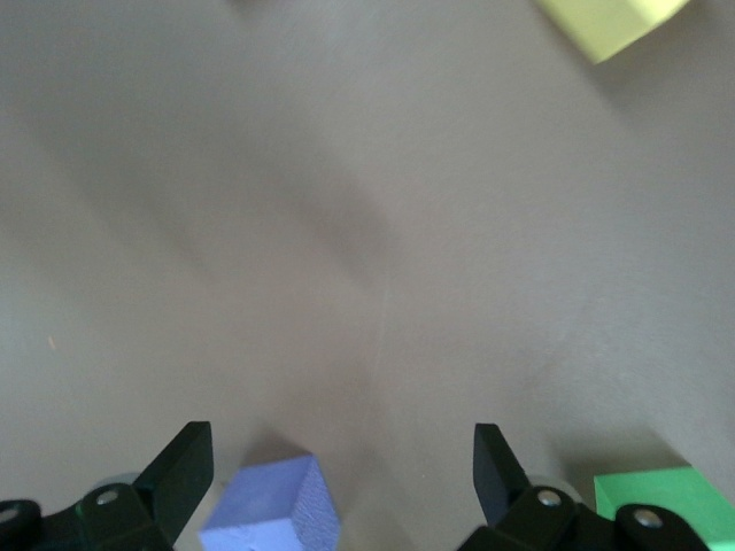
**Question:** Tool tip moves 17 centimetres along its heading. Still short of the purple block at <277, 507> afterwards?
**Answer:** no

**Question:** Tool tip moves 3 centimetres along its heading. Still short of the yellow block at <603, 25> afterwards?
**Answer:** yes

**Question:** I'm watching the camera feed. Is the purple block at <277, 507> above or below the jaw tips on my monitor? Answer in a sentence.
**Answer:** The purple block at <277, 507> appears below the jaw tips in the photo.

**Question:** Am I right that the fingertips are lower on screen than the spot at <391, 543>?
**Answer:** No.

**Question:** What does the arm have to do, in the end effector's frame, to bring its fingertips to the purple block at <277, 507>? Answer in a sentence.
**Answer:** The gripper should go 4.6 centimetres left, 8.3 centimetres down and 9.3 centimetres forward.

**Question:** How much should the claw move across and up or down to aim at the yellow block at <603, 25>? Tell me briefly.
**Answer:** Jog 11.8 centimetres right and 17.6 centimetres up.

